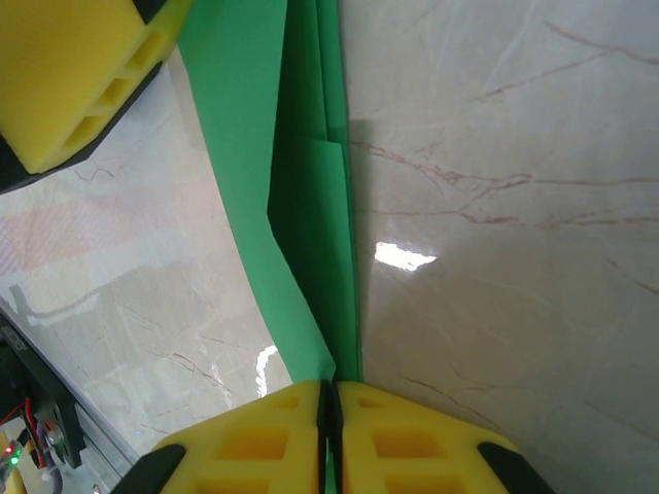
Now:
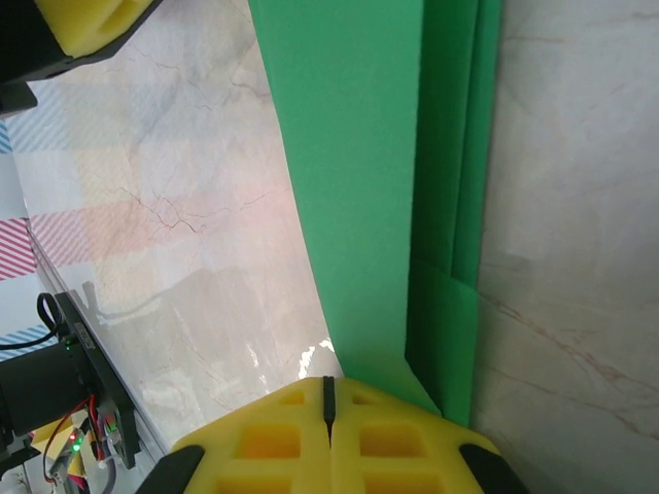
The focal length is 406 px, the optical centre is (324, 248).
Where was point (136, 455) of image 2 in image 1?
[81, 452]
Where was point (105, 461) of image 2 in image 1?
[49, 472]
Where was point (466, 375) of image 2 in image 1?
[352, 222]
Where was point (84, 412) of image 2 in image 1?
[20, 419]
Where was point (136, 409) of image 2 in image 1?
[78, 402]
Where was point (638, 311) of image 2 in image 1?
[463, 114]
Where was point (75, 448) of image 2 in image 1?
[13, 461]
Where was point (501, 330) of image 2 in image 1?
[374, 171]
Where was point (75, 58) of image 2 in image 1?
moved
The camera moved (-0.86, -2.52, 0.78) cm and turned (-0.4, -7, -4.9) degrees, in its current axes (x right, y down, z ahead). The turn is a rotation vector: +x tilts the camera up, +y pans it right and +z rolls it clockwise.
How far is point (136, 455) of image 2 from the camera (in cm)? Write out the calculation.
In image 1: (81, 452)
Lens distortion: small
Corrected for the turn = (81, 452) rotated by (0.4, 7, 4.9) degrees = (130, 418)
Disparity in y = 418 - 455 = -37 px
Pixels from centre = 418 - 248 = 170 px
Depth = (focal length * move down - pixels from centre * move ahead) / disparity = (406 * (-2.52) - 170 * 0.78) / (-37) = (-1023.12 - 132.6) / (-37) = -1155.72 / (-37) = 31.2 cm
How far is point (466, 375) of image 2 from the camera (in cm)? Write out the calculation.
In image 1: (352, 222)
Lens distortion: small
Corrected for the turn = (352, 222) rotated by (0.4, 7, 4.9) degrees = (405, 223)
Disparity in y = 223 - 375 = -152 px
Pixels from centre = 223 - 248 = -25 px
Depth = (focal length * move down - pixels from centre * move ahead) / disparity = (406 * (-2.52) - (-25) * 0.78) / (-152) = (-1023.12 - (-19.5)) / (-152) = -1003.62 / (-152) = 6.6 cm
